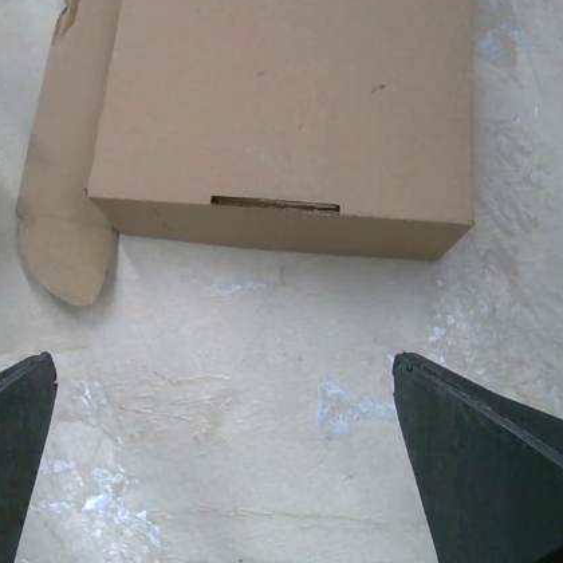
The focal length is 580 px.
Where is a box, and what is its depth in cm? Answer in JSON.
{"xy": [278, 121], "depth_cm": 28.1}
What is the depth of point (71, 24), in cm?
36.6
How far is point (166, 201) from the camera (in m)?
0.277
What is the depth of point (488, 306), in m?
0.310
